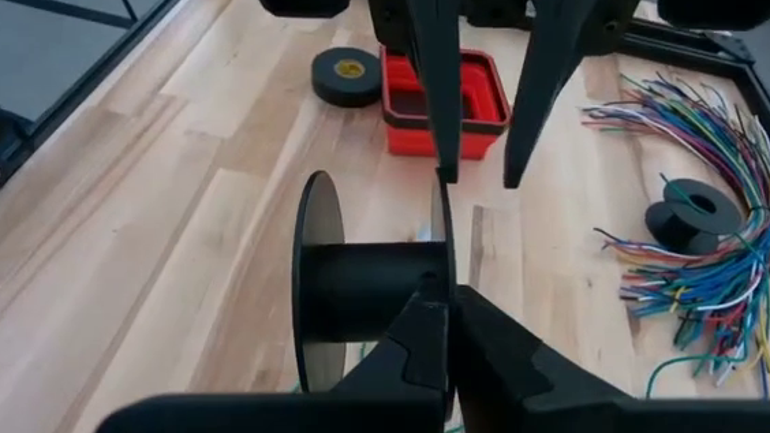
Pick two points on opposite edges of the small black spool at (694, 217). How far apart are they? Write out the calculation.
Actual size ≈ 7.2 cm
Opposite edges: (670, 249), (716, 188)
Apparent size = √((716 - 670)² + (249 - 188)²) = 76 px
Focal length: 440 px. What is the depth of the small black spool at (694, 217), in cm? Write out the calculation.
Depth = focal length · actual size / apparent size = 440 · 7.2 / 76 = 41.7 cm
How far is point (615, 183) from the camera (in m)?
0.441
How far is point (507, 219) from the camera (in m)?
0.391
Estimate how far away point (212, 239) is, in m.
0.331
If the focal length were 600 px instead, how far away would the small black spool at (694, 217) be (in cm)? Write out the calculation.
Depth = focal length · actual size / apparent size = 600 · 7.2 / 76 = 56.8 cm
